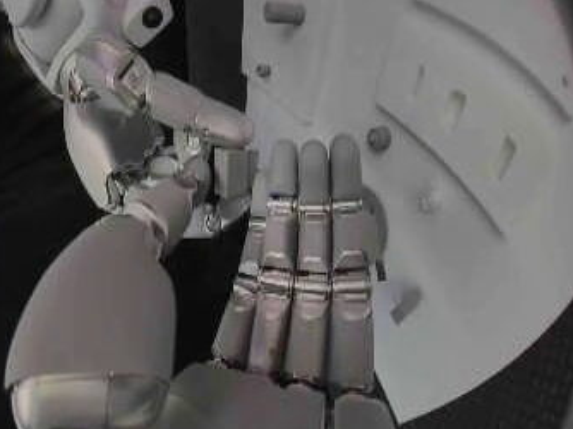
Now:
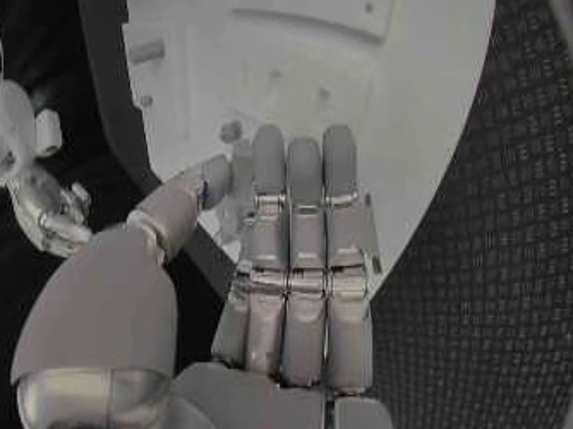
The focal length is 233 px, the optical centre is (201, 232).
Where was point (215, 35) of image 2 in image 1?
[379, 20]
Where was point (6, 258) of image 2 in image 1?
[66, 193]
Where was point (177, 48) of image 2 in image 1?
[324, 20]
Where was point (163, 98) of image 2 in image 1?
[288, 72]
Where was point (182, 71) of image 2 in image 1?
[324, 48]
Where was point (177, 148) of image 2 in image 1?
[289, 134]
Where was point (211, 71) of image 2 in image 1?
[366, 60]
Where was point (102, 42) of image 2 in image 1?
out of view
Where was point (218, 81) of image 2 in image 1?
[373, 75]
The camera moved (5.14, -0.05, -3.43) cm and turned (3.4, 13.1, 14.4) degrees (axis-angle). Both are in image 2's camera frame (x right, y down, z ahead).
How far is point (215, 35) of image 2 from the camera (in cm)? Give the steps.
Same point in image 1: (379, 20)
Lens distortion: too large to triangulate
Estimated depth ≈ 16.8 cm
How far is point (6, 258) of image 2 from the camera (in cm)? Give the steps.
Same point in image 1: (66, 193)
Lens distortion: too large to triangulate
Estimated depth ≈ 80.9 cm
